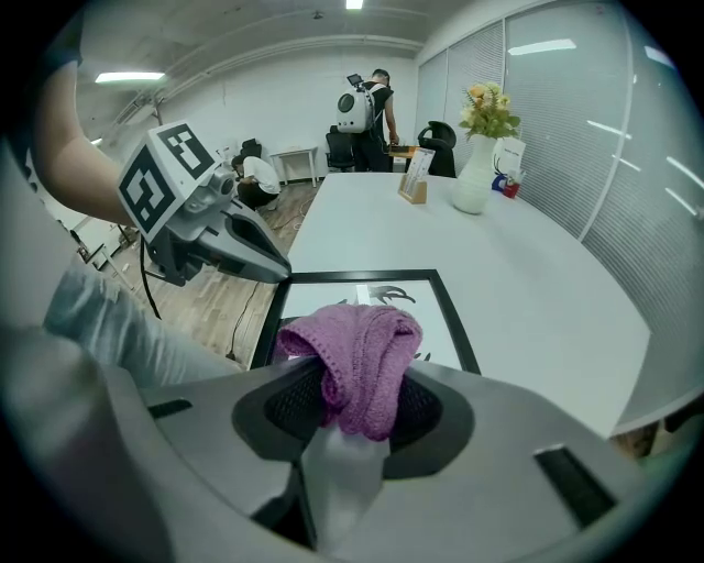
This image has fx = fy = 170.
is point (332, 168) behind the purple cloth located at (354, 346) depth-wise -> Yep.
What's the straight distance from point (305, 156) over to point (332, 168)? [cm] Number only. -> 63.2
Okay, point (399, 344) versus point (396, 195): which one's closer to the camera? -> point (399, 344)
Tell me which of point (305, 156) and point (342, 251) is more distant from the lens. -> point (305, 156)
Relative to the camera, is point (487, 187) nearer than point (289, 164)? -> Yep.
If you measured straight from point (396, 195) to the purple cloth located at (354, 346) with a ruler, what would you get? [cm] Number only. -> 49.2
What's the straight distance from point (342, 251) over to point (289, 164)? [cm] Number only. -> 388.7
